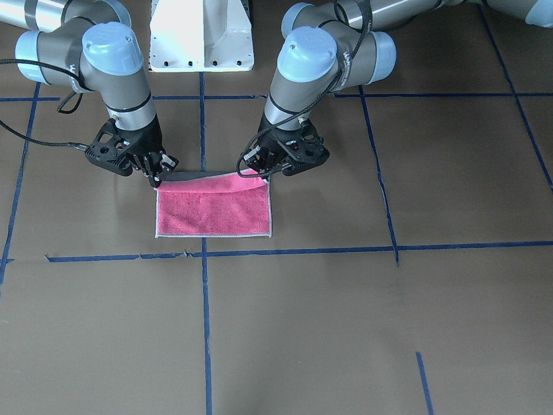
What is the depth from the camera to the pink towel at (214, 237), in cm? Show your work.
Physical span ≈ 24.0 cm
Edge pixels: (156, 237), (271, 237)
Apparent span = 271 − 156 = 115 px
Focal length ≈ 410 px
Depth = focal length × physical span ÷ apparent span = 410 × 24.0 ÷ 115 = 85.6 cm
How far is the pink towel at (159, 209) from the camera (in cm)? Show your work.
Physical span ≈ 11.7 cm
Edge pixels: (156, 237), (162, 181)
Apparent span = √((162 − 156)² + (237 − 181)²) = 56 px
Depth = focal length × physical span ÷ apparent span = 410 × 11.7 ÷ 56 = 85.7 cm
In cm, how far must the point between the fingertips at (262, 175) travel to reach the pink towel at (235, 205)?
8.9
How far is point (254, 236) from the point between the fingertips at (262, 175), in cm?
13.0
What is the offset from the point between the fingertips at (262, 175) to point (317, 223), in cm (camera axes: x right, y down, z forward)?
12.0, 10.3, 2.2
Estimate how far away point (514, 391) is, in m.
0.753
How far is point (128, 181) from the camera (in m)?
0.893
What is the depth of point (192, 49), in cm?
103.6
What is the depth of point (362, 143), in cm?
96.3
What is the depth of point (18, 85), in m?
0.983
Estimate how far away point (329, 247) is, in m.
0.851
